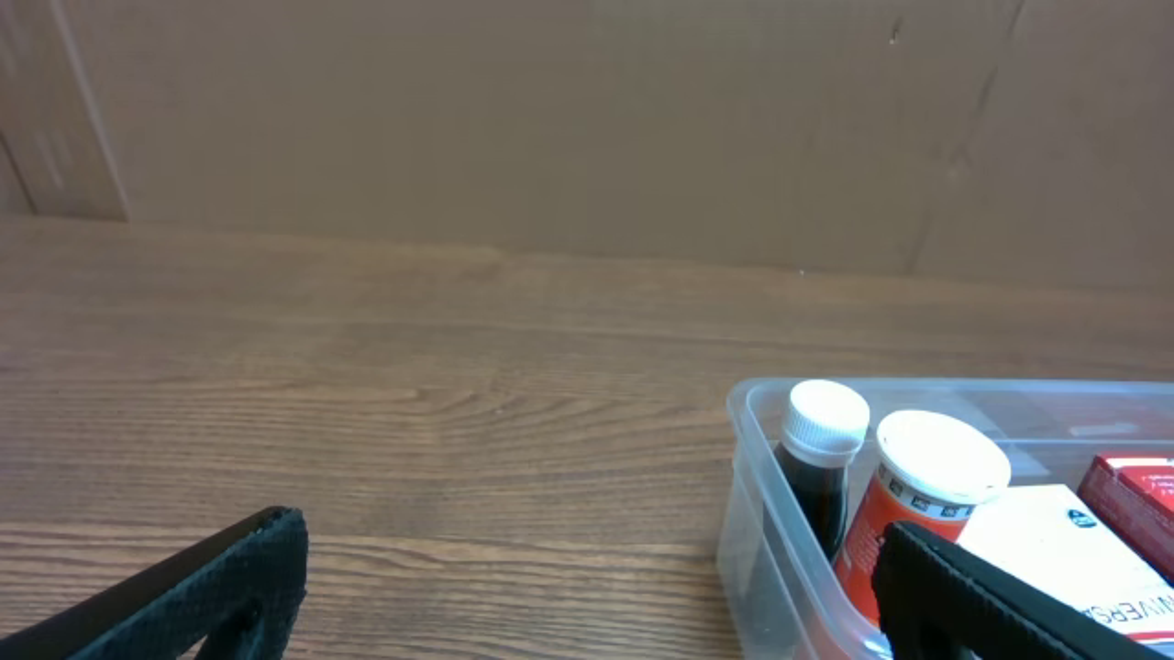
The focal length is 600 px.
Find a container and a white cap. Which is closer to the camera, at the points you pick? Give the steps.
Container: at (1053, 420), depth ≈ 28.2 cm
White cap: at (826, 424), depth ≈ 21.6 cm
Comparison: 21.6 < 28.2
Answer: white cap
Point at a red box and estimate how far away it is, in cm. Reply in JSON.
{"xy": [1127, 486], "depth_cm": 27.9}
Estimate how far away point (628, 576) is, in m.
0.28
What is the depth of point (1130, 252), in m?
0.62
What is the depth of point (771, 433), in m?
0.25
